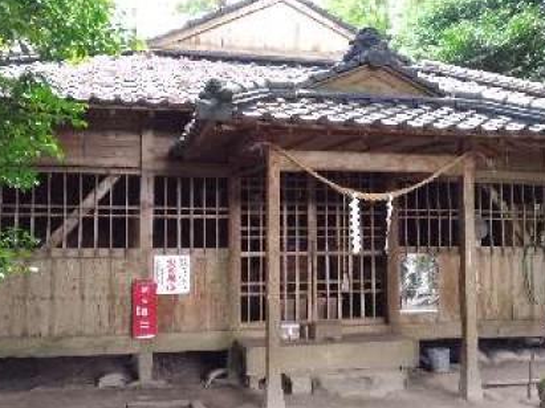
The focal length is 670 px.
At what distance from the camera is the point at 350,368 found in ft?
29.7

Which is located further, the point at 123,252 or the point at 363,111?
the point at 123,252

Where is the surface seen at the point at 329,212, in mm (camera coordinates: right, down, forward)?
(905, 137, 10594)

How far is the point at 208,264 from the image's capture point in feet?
33.3

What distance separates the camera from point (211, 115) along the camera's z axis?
6.96m

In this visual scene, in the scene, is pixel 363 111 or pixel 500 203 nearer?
pixel 363 111

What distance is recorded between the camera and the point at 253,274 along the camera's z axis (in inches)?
424

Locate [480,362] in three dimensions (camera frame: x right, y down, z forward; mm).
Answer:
(3433, 2613, 10968)

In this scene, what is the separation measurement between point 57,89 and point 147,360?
169 inches

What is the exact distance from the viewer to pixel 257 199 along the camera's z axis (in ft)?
34.3

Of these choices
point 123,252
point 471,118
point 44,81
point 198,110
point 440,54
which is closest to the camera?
point 44,81

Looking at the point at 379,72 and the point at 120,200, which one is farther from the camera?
the point at 120,200

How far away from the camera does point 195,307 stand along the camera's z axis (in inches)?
396

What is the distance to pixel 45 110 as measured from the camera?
6232 mm

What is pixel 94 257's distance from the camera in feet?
32.0

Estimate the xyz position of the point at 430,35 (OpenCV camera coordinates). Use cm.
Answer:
(471, -505, 1988)

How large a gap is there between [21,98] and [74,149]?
3.88 meters

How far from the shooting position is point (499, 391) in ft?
30.1

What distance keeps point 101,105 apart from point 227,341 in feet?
12.8

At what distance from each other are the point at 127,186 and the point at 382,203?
4073 millimetres

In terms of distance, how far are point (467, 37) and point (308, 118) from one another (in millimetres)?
11937

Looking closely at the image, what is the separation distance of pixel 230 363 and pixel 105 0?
5.85m

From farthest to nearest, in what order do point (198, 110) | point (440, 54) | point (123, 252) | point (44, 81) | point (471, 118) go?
point (440, 54) → point (123, 252) → point (471, 118) → point (198, 110) → point (44, 81)
